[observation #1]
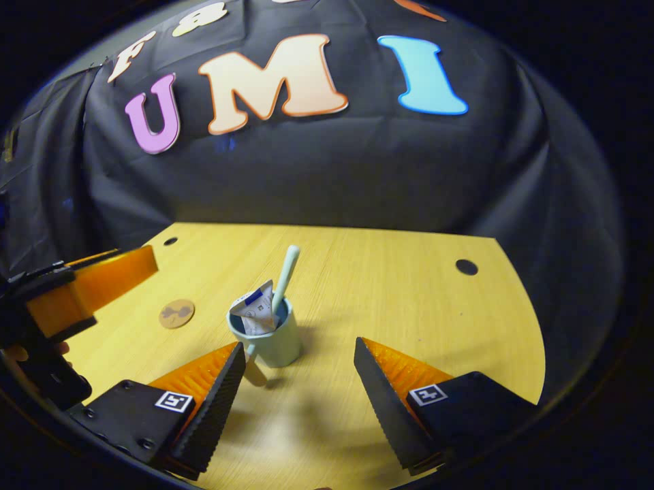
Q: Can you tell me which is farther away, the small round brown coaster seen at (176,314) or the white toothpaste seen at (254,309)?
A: the small round brown coaster
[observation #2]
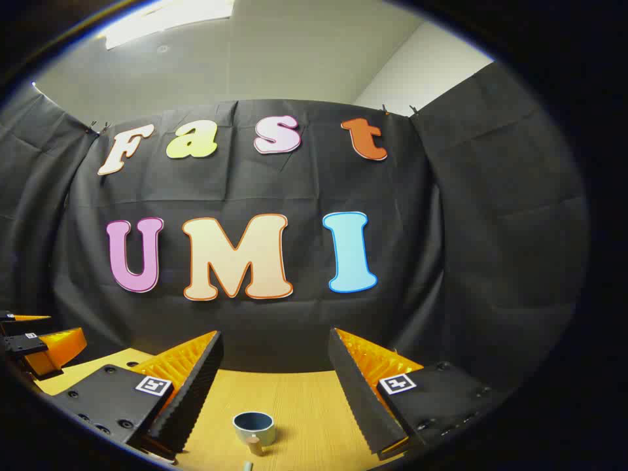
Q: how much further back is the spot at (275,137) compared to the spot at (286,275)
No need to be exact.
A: 18 cm
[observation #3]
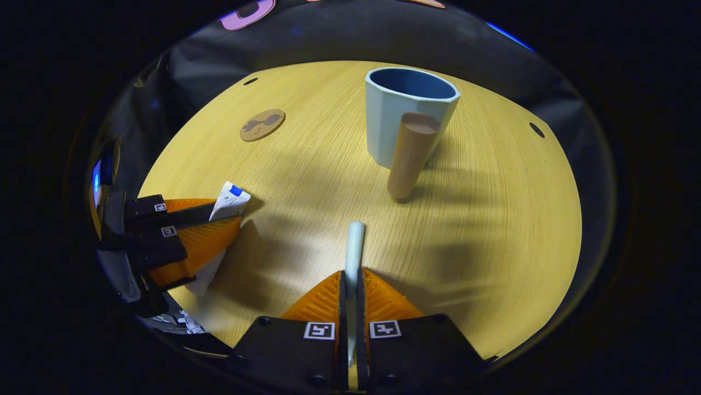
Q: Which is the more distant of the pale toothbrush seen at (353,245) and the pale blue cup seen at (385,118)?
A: the pale toothbrush
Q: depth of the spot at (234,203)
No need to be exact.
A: 14 cm
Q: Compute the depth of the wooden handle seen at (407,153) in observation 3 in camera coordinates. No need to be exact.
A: 9 cm
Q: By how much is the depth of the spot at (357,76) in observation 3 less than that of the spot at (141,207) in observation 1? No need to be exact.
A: 29 cm
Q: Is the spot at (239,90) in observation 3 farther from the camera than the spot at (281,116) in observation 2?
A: no
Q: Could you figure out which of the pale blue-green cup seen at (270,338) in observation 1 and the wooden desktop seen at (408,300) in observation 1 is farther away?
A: the wooden desktop
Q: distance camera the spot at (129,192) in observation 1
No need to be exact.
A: 53 cm
